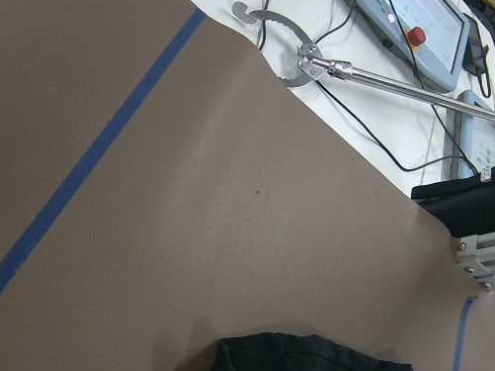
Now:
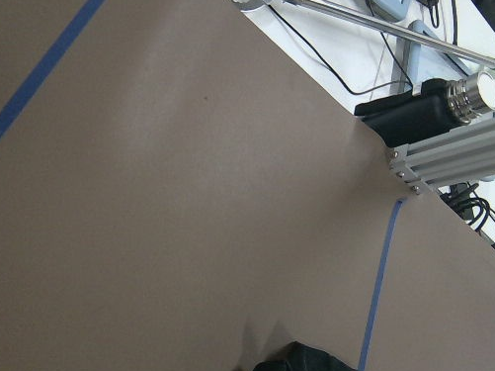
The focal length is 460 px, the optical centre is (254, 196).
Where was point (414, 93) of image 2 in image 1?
[483, 179]
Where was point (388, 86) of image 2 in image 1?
[441, 162]
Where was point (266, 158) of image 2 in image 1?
[323, 257]
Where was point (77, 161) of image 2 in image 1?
[115, 275]
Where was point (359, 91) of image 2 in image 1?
[410, 167]
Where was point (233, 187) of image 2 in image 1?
[288, 294]
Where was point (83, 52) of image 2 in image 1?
[127, 148]
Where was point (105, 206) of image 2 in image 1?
[144, 327]
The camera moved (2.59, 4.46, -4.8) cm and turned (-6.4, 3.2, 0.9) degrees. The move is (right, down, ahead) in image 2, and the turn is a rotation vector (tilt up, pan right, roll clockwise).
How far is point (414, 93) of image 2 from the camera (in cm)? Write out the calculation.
Match in image 1: (483, 179)
Lens distortion: small
With the camera's turn undone = (483, 179) rotated by (6.4, -3.2, -0.9) degrees = (453, 125)
Disparity in x = 453 - 414 = 39 px
Pixels from centre = 453 - 254 = 199 px
Depth = (focal length · move right - pixels from centre · move ahead) / disparity = (460 · 2.59 - 199 · (-4.8)) / 39 = (1191.4 - (-955.2)) / 39 = 2146.6 / 39 = 55.0 cm
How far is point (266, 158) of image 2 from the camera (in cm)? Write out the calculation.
Match in image 1: (323, 257)
Lens distortion: small
With the camera's turn undone = (323, 257) rotated by (6.4, -3.2, -0.9) degrees = (297, 204)
Disparity in y = 204 - 158 = 46 px
Pixels from centre = 204 - 196 = 8 px
Depth = (focal length · move down - pixels from centre · move ahead) / disparity = (460 · 4.46 - 8 · (-4.8)) / 46 = (2051.6 - (-38.4)) / 46 = 2090 / 46 = 45.4 cm
